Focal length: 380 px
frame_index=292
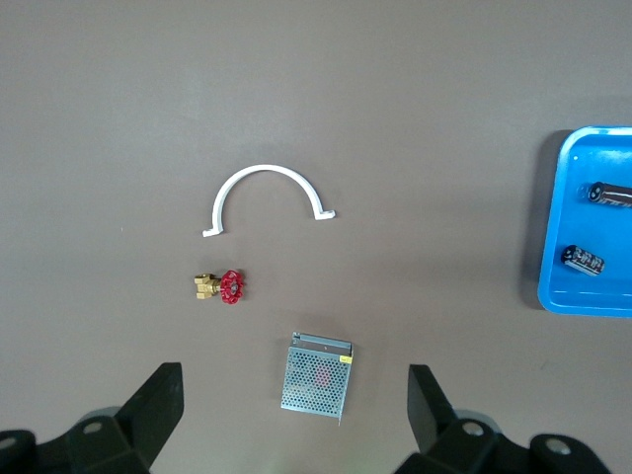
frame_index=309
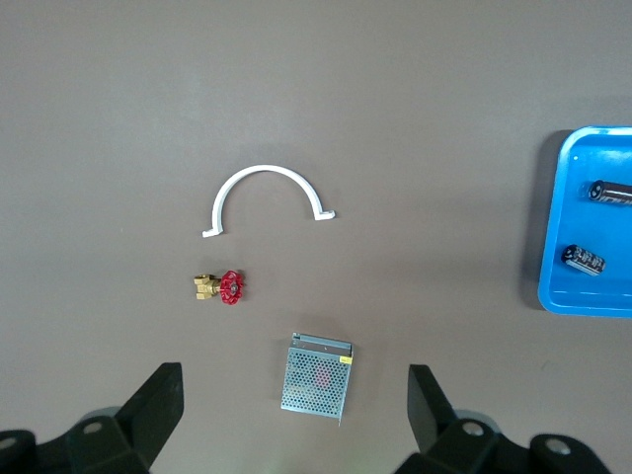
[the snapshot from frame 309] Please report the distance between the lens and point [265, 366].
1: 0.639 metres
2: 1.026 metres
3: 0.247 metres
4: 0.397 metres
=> 1: 0.639 metres
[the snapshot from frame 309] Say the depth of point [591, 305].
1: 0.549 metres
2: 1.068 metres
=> 1: 0.549 metres
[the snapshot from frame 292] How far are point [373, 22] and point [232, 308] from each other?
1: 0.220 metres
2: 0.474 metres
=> 2: 0.474 metres
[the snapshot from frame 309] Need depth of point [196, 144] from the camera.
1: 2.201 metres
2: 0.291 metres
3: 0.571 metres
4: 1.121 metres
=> 3: 0.571 metres
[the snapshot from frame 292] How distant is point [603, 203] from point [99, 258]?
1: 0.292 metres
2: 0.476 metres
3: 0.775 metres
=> 3: 0.775 metres
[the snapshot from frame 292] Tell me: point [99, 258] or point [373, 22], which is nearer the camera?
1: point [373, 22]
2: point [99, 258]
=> 1: point [373, 22]
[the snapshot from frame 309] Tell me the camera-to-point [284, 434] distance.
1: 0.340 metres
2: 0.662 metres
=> 2: 0.662 metres
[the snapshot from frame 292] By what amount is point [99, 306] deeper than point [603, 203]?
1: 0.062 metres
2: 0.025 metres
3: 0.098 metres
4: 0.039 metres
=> 3: 0.098 metres
